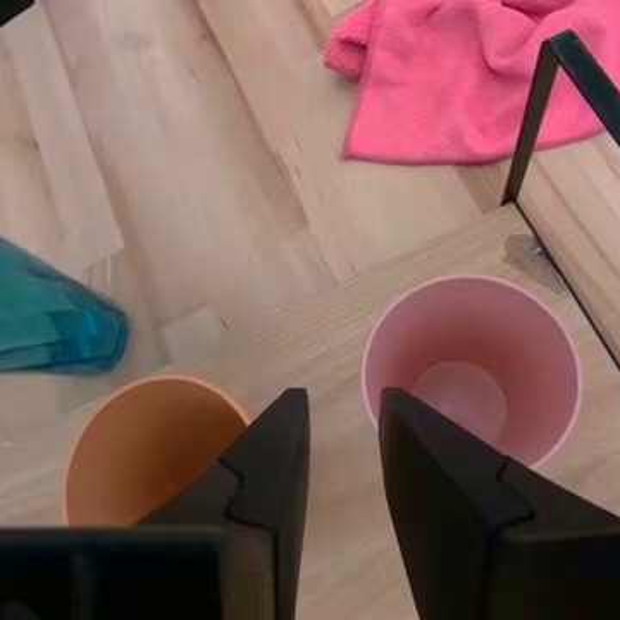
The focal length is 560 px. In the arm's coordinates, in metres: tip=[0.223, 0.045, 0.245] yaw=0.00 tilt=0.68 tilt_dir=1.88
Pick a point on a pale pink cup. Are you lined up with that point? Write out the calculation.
Pale pink cup: pixel (472, 369)
Going straight down, the gripper lands at: (415, 458)
Error right in the picture ≈ 0.036 m
Error up in the picture ≈ 0.047 m
Picture right, in the arm's axes = (cos(yaw), sin(yaw)) = (cos(0.00), sin(0.00)) = (1.000, 0.000)
Picture up, in the arm's axes = (-sin(yaw), cos(yaw)) = (0.000, 1.000)
Move = error right × picture right + error up × picture up = 0.036 × (1.000, 0.000) + 0.047 × (0.000, 1.000) = (0.036, 0.047) m
New position = tip + move = (0.223, 0.045) + (0.036, 0.047) = (0.259, 0.092) m
Length of the move = √(0.036² + 0.047²) = 0.059 m
Lined up (within 0.02 m)? 0.059 ≥ 0.02, so no
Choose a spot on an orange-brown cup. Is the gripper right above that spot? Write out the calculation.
Orange-brown cup: pixel (157, 452)
Going straight down, the gripper lands at: (415, 458)
Error right in the picture ≈ -0.116 m
Error up in the picture ≈ -0.001 m
Picture right, in the arm's axes = (cos(yaw), sin(yaw)) = (cos(0.00), sin(0.00)) = (1.000, 0.000)
Picture up, in the arm's axes = (-sin(yaw), cos(yaw)) = (0.000, 1.000)
Move = error right × picture right + error up × picture up = -0.116 × (1.000, 0.000) + (-0.001) × (0.000, 1.000) = (-0.116, -0.001) m
New position = tip + move = (0.223, 0.045) + (-0.116, -0.001) = (0.107, 0.044) m
Length of the move = √((-0.116)² + (-0.001)²) = 0.116 m
Lined up (within 0.02 m)? 0.116 ≥ 0.02, so no
